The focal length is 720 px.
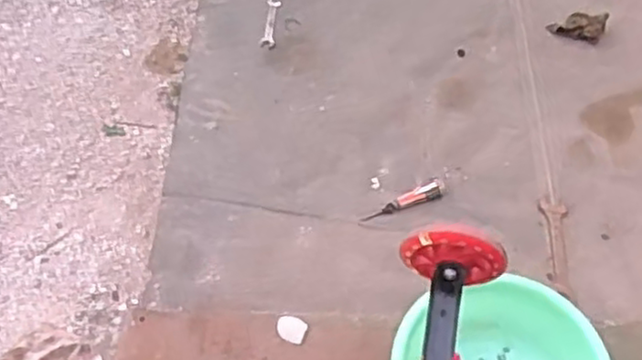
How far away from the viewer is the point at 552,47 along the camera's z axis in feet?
5.785

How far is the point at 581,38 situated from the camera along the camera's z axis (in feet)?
5.864

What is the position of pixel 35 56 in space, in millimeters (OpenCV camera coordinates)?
(-656, -284, 1671)

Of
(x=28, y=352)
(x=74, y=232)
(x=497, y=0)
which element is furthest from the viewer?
(x=497, y=0)

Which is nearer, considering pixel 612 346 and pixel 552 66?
pixel 612 346

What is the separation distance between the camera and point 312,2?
1.825m

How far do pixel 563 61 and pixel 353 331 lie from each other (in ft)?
2.877

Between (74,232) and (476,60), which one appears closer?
(74,232)

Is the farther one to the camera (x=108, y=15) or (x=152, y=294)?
(x=108, y=15)

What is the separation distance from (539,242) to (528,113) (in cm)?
31.8

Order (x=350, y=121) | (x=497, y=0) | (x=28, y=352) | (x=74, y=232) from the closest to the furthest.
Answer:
1. (x=28, y=352)
2. (x=74, y=232)
3. (x=350, y=121)
4. (x=497, y=0)

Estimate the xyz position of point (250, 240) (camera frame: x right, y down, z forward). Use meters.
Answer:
(-0.143, 0.122, 1.452)

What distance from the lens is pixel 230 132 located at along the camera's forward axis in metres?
1.608

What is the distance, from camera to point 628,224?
149.0cm

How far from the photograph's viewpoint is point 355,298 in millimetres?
1383

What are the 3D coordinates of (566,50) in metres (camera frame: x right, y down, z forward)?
(0.606, -0.319, 1.760)

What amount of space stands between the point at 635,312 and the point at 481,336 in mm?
314

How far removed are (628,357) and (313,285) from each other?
606mm

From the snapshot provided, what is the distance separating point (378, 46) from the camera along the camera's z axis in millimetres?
1762

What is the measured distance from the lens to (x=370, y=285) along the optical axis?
1.399 meters

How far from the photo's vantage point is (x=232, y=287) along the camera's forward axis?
1393 mm

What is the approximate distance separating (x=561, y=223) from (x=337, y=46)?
68.1 centimetres

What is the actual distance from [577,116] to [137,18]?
107.6cm
